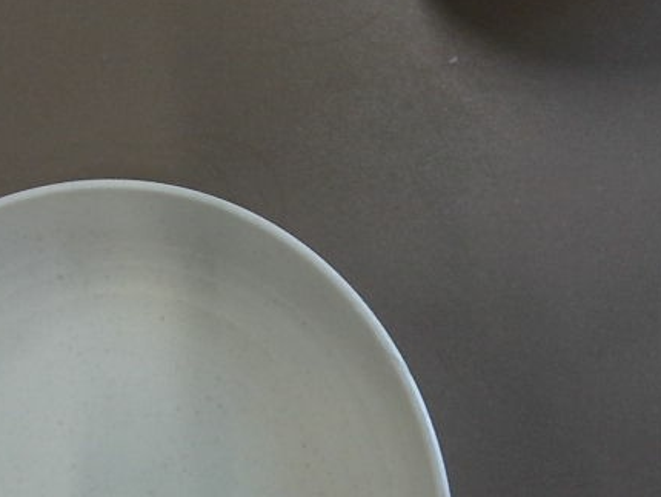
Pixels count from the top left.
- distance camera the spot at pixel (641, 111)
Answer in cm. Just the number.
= 21.7
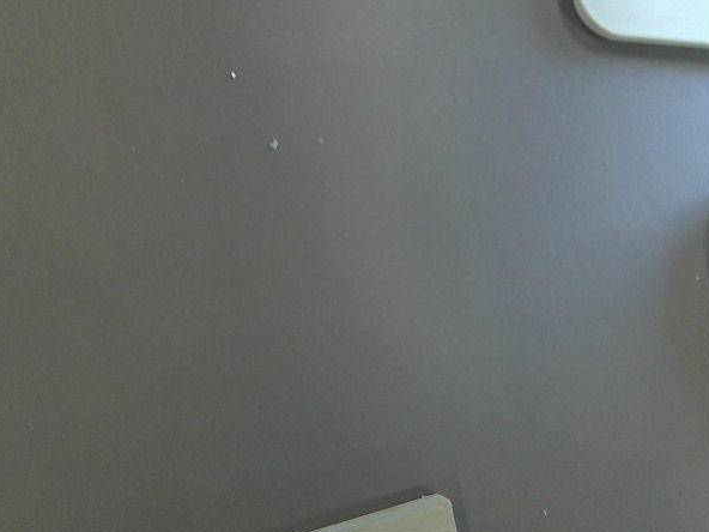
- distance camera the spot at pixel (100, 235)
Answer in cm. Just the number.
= 29.7
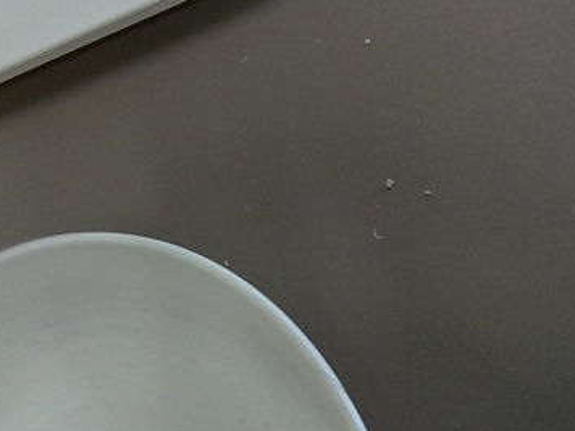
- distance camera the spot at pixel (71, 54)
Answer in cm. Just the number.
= 30.6
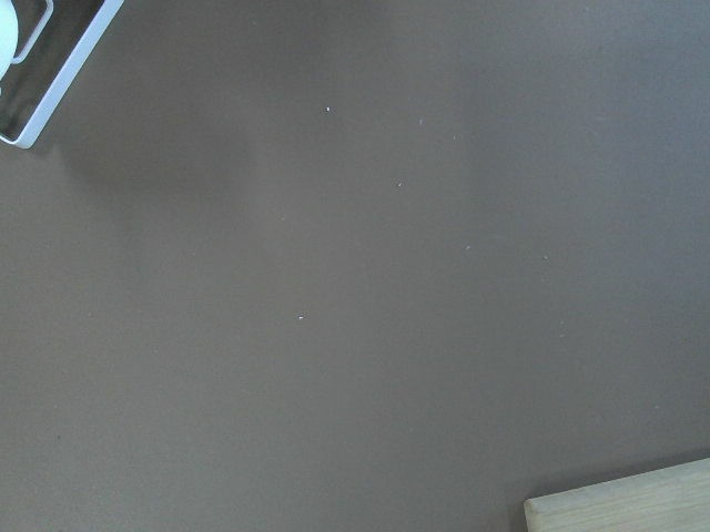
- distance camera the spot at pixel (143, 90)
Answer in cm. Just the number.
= 32.0
